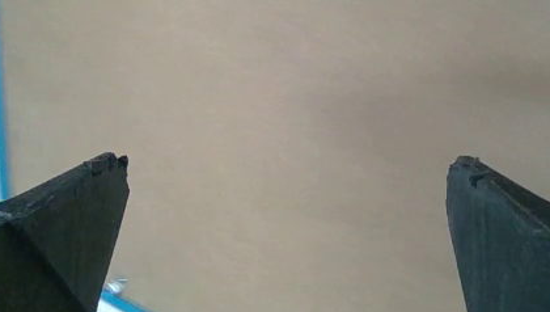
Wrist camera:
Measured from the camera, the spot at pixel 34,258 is 10.4 centimetres away.
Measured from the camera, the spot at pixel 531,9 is 20.9 centimetres away.
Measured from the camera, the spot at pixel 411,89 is 24.6 centimetres away.
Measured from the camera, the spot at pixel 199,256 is 35.3 centimetres away.
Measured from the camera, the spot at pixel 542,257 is 8.8 centimetres away.
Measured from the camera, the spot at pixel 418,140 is 25.3 centimetres away.
